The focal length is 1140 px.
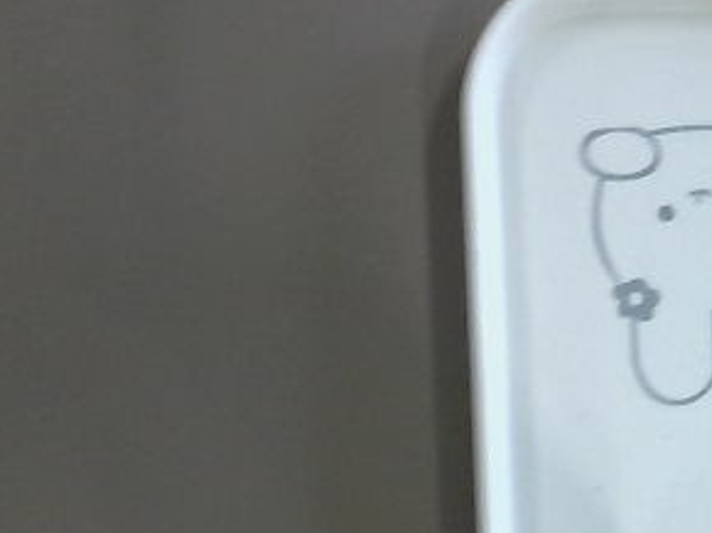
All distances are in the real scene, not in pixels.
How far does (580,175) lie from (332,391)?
74 millimetres

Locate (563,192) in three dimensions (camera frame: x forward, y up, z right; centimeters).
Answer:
(25.5, 1.7, 4.7)

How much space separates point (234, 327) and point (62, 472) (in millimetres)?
45

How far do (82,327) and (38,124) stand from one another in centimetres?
4.4

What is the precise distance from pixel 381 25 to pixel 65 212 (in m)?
0.08

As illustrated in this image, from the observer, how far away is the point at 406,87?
25.4cm

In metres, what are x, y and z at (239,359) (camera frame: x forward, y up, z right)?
(0.246, -0.020, -0.024)

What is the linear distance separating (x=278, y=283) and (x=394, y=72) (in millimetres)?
53

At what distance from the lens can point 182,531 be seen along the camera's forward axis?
0.794ft

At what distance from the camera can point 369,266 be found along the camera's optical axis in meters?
0.25

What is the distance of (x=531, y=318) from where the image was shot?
0.826 feet

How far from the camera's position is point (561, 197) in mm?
254

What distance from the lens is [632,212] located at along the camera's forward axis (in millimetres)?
256

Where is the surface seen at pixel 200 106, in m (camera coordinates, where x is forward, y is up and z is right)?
(0.250, 0.034, -0.033)

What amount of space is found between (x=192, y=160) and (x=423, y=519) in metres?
0.09

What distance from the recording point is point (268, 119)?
0.25m

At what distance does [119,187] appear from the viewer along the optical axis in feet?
0.81

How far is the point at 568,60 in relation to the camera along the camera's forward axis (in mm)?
257
